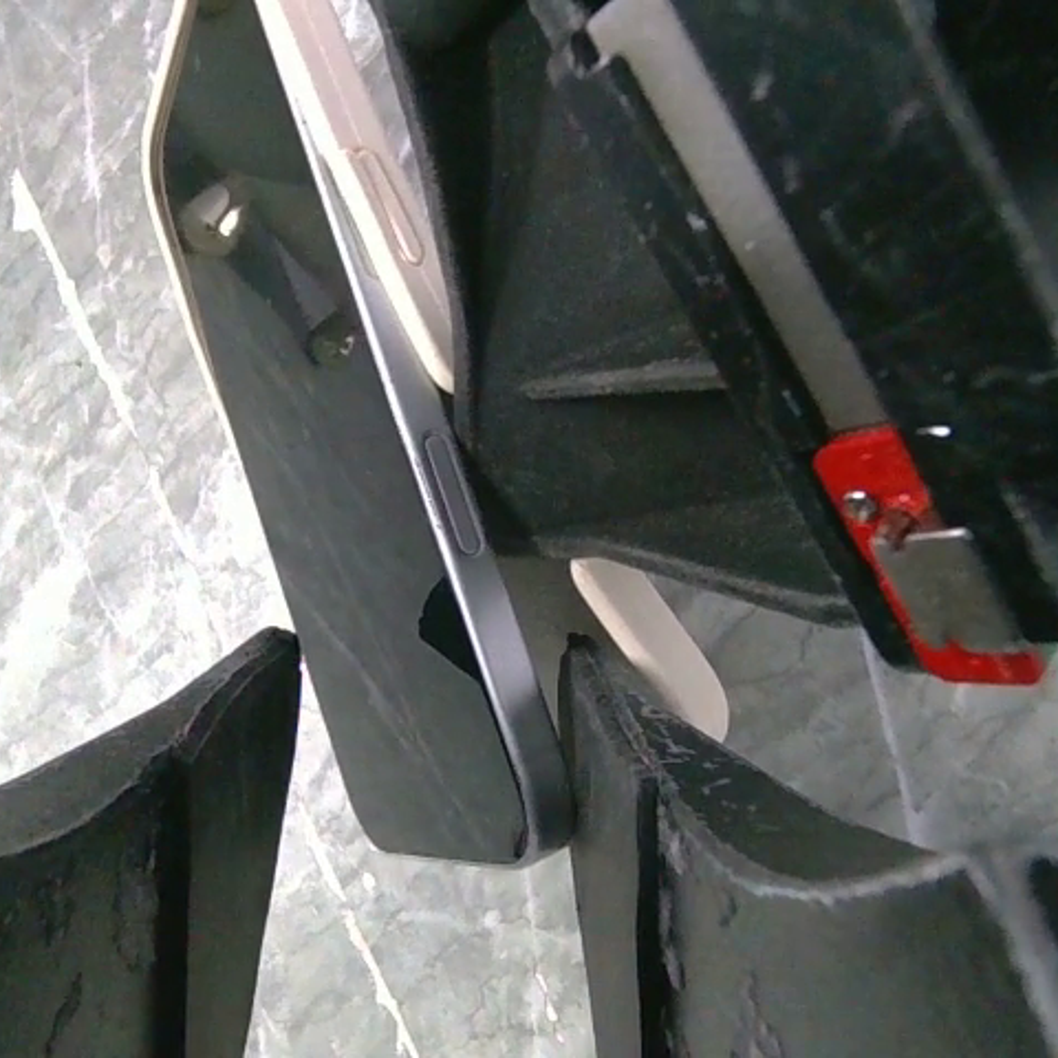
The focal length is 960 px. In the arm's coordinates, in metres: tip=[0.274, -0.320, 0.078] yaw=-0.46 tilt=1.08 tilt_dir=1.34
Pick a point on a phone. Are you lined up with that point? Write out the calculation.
Phone: at (296, 241)
Spot straight below the gripper: (428, 646)
Gap right in the image ≈ -0.015 m
Gap up in the image ≈ 0.062 m
Image right, in the arm's axes = (cos(yaw), sin(yaw)) = (cos(-0.46), sin(-0.46)) = (0.896, -0.444)
Image up, in the arm's axes = (-sin(yaw), cos(yaw)) = (0.444, 0.896)
Move = gap right · image right + gap up · image up = -0.015 · (0.896, -0.444) + 0.062 · (0.444, 0.896) = (0.014, 0.062) m
Target = tip + move = (0.274, -0.320) + (0.014, 0.062) = (0.288, -0.258) m
Length of the move = √(0.014² + 0.062²) = 0.064 m
Lined up (within 0.02 m)? 0.064 ≥ 0.02, so no
